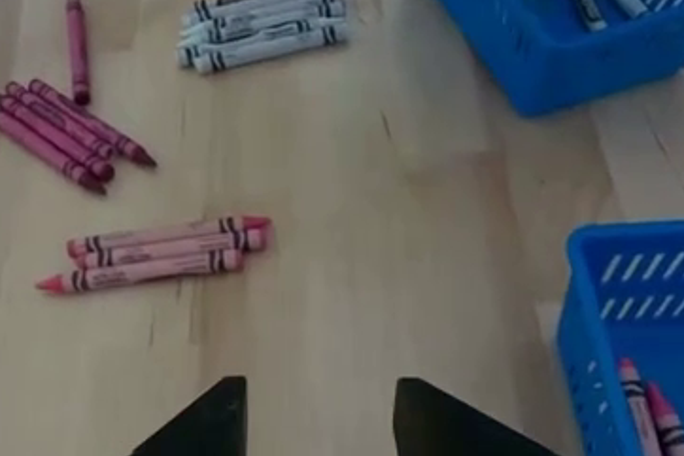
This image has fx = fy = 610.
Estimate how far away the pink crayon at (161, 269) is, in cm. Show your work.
True size ≈ 9.2 cm
Edge pixels: (36, 287), (242, 259)
Size in the image = √((242 − 36)² + (287 − 259)²) = 208 px
Depth = focal length × true size / size in the image = 610 × 9.2 / 208 = 27.0 cm
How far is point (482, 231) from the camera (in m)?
0.267
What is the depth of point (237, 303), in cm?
26.2
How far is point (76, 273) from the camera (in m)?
0.268
